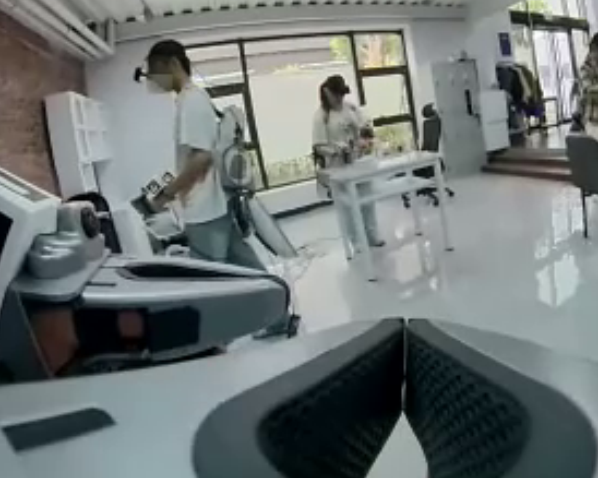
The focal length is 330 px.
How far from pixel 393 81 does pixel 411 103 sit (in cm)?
45.8

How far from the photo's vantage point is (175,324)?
166 mm

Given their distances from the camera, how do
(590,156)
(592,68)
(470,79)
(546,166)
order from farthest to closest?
1. (470,79)
2. (546,166)
3. (592,68)
4. (590,156)

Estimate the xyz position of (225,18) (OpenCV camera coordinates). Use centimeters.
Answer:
(-110.6, -273.2, 381.3)

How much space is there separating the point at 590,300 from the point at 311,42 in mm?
4721

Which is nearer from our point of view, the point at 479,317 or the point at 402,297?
the point at 479,317

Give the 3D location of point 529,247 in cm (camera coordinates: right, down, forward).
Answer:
(165.3, 13.1, 205.4)

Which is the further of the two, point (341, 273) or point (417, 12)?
point (417, 12)

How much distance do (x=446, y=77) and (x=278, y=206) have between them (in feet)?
10.29

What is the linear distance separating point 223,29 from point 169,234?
2.73m

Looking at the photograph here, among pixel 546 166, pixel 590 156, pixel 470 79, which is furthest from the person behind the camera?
pixel 470 79

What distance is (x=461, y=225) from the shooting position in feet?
9.29

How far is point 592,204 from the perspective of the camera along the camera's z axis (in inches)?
89.47

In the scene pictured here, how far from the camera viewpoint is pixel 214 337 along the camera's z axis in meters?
0.17

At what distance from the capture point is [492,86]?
433.1 centimetres

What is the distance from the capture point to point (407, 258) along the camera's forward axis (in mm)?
2550

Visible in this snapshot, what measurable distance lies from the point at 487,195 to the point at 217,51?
4.10 meters

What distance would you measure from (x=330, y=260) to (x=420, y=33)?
365.5cm

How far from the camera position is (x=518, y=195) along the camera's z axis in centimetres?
313.8

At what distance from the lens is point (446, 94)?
166.07 inches

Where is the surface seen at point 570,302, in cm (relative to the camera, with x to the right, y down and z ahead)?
(137.8, 41.2, 137.5)

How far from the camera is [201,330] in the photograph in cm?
17.2

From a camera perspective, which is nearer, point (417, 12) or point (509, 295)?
point (509, 295)
